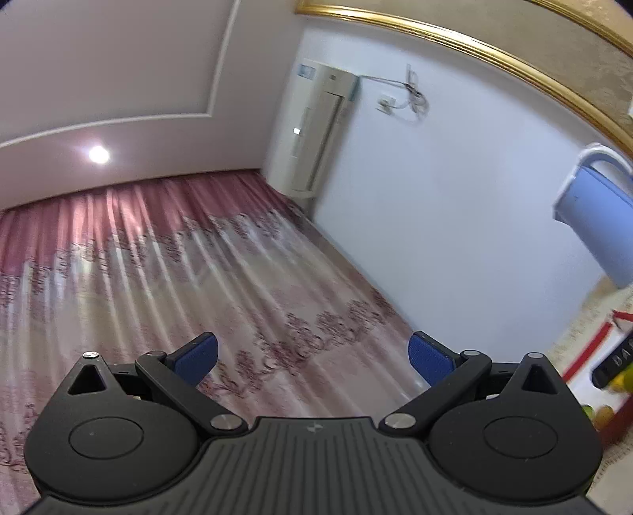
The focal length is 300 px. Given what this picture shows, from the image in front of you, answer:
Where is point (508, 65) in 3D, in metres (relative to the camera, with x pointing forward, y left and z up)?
(0.704, -0.695, 0.705)

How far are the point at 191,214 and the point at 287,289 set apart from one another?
2.617ft

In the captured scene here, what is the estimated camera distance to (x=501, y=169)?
95.4cm

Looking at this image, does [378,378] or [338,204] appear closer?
[378,378]

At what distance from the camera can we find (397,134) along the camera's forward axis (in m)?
1.284

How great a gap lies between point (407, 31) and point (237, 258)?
140.6cm

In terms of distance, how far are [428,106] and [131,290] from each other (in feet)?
5.236

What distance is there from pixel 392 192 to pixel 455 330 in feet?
2.405

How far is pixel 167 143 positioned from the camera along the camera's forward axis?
5.505 ft

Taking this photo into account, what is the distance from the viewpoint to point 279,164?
174.6cm

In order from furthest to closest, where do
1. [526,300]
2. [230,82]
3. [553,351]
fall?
[230,82]
[526,300]
[553,351]

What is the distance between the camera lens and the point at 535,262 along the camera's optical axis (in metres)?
0.933

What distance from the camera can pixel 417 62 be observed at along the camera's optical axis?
107.4 centimetres

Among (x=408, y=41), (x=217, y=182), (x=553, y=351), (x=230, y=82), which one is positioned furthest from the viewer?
(x=217, y=182)

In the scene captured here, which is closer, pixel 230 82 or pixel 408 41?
pixel 408 41

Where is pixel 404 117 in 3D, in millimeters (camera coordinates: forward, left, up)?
(1230, -424, 690)

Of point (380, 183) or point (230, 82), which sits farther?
point (230, 82)

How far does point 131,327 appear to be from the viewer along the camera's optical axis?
1071 mm

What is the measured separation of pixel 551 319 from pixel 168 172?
2349 millimetres

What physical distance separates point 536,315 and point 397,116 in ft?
3.587

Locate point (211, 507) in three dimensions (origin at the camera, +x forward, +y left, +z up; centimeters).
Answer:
(3.5, 1.7, -4.1)

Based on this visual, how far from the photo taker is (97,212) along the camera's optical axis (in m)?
1.487

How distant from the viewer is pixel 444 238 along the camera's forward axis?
1.237 metres
